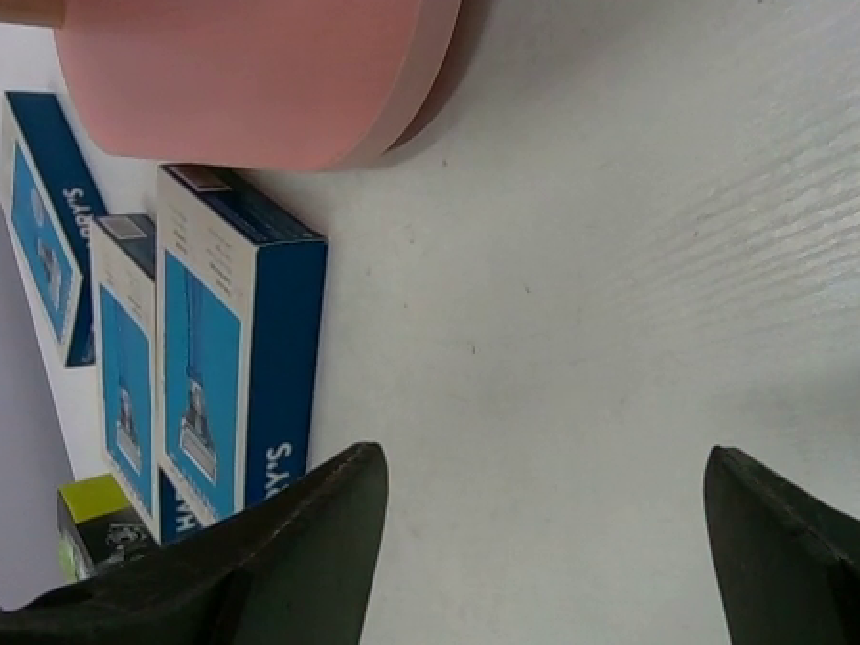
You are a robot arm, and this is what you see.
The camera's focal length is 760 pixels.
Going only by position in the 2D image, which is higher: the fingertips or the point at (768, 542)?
the fingertips
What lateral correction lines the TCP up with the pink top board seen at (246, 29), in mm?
left: 117 mm
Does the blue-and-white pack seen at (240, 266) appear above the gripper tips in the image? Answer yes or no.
yes
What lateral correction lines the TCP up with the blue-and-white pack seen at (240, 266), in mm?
left: 131 mm
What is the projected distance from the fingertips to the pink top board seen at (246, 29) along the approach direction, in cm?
21.0 cm
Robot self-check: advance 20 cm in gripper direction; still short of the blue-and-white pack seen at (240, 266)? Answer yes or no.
no
